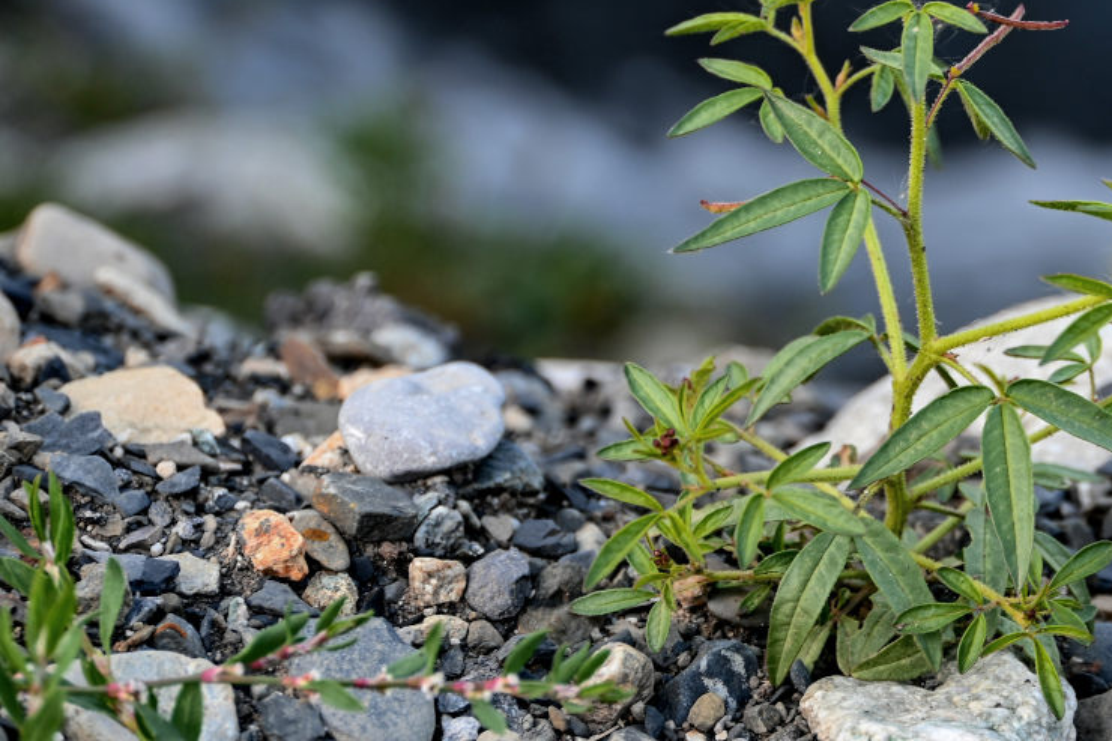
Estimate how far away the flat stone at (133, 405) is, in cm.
180.1
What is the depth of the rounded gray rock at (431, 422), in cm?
177.5
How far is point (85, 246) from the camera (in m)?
1.97
